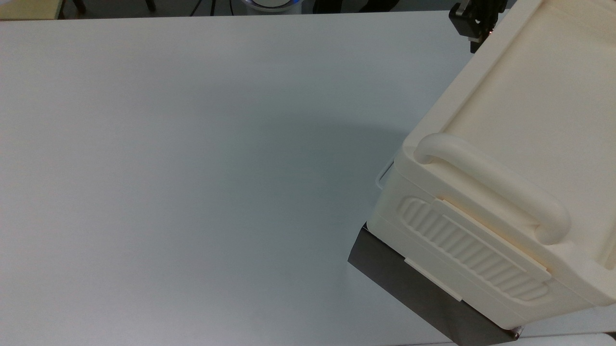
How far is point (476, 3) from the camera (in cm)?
55.3
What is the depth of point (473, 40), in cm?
61.0
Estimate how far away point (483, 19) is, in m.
0.577
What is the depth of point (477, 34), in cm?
58.2
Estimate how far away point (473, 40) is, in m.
0.611
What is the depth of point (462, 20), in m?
0.551
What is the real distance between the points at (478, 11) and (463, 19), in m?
0.053
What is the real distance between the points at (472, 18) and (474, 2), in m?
0.020
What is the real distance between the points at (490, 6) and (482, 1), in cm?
1.5
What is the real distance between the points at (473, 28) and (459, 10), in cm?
3.7
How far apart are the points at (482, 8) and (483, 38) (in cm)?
4.7
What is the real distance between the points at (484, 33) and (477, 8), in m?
0.048
